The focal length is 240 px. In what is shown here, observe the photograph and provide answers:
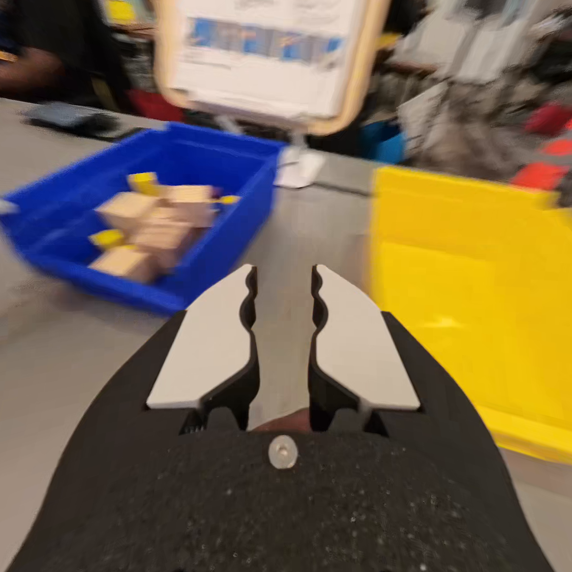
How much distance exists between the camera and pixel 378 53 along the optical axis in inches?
53.02

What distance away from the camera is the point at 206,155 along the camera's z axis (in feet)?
1.348

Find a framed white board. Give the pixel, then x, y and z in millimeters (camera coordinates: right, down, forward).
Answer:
[263, 52], at (-35, -356, 367)

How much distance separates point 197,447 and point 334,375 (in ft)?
0.126

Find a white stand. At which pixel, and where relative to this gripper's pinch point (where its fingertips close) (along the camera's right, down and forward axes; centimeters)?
(300, 167), offset (3.3, -25.6, 39.3)

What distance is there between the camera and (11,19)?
840mm

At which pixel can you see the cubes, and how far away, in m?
[155,229], 0.292 m

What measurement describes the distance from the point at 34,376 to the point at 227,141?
383mm

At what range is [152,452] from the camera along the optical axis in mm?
49

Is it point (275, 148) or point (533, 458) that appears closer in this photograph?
point (533, 458)

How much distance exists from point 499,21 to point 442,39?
4784 mm

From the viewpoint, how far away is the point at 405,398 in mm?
64

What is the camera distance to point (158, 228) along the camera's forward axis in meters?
0.294

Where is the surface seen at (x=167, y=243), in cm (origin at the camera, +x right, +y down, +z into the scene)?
(-13.7, -4.9, 27.8)

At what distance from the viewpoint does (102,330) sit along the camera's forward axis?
261 millimetres

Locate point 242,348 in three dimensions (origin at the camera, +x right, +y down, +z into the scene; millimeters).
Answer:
(-14, 20, 77)

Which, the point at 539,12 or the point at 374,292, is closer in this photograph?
the point at 374,292

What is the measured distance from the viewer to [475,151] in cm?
250.8

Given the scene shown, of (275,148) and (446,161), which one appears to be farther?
(446,161)

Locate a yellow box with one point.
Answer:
[464, 309]

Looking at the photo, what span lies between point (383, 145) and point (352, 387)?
220.5cm
